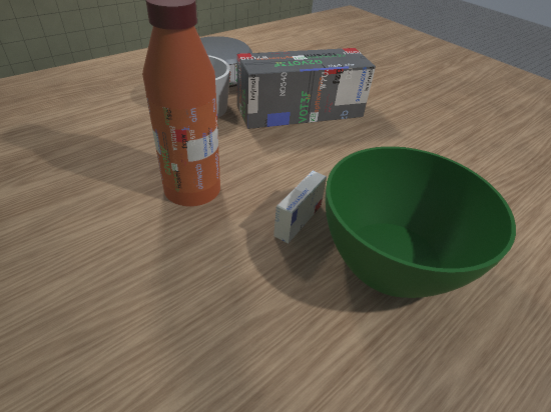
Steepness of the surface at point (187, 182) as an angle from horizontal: 90°
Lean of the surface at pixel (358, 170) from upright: 13°
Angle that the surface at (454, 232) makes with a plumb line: 28°
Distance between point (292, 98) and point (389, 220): 0.174 m
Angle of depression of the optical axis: 42°
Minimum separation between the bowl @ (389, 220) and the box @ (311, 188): 0.017 m
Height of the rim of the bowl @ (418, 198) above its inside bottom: 0.059 m
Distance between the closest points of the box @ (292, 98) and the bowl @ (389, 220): 0.142 m
